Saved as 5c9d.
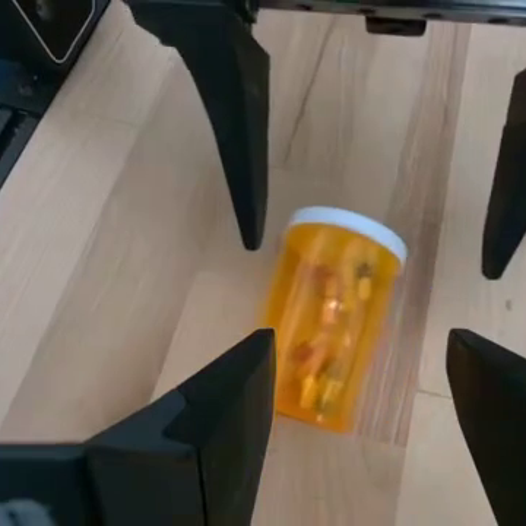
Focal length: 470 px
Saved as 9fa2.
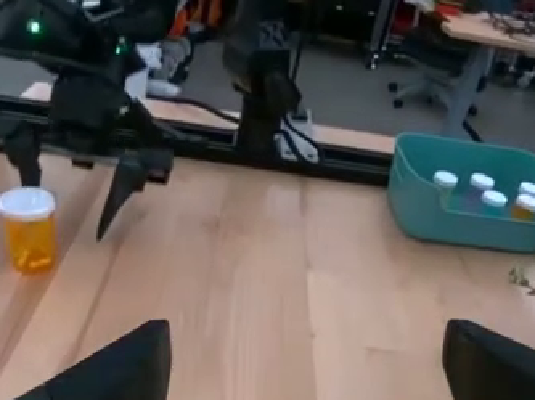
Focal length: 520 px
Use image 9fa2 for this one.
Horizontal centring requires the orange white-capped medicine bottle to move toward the right.
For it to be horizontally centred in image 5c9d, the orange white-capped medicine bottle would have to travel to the left.
